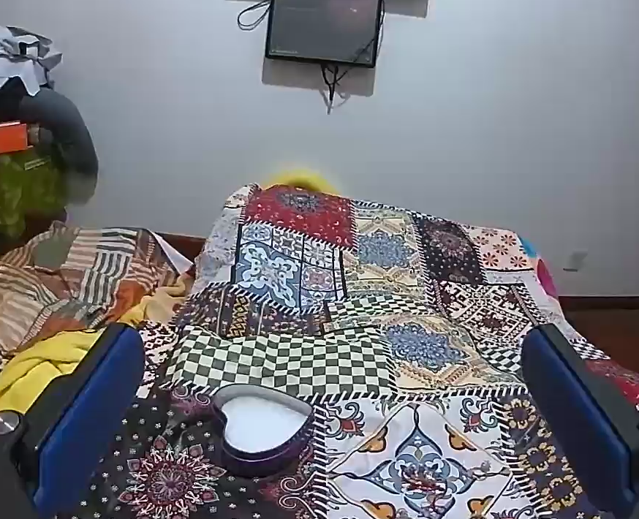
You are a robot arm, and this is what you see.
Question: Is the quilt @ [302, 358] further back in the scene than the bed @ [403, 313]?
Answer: no

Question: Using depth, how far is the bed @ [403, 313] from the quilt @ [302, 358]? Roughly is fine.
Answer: 0.23 m

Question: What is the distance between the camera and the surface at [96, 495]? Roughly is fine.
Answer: 0.34 m

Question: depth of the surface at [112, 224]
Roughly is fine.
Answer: 1.80 m

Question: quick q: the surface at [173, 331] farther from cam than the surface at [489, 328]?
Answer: no

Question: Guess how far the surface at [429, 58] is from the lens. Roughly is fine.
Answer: 1.51 m

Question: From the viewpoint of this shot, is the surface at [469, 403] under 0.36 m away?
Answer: no

